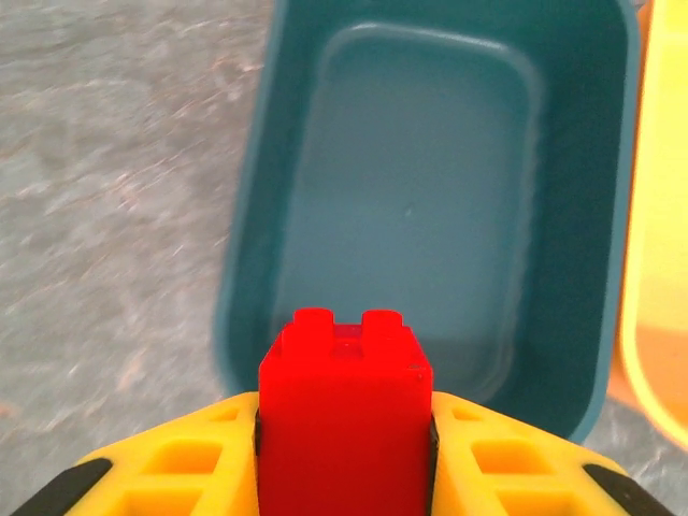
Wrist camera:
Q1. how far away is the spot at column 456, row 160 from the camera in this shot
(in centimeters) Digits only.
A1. 24.6

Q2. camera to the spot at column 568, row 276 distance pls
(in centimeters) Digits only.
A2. 20.3

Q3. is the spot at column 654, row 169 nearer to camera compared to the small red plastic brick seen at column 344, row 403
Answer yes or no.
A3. no

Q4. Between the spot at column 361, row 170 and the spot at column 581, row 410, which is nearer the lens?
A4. spot at column 581, row 410

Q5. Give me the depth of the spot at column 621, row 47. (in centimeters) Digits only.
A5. 19.1

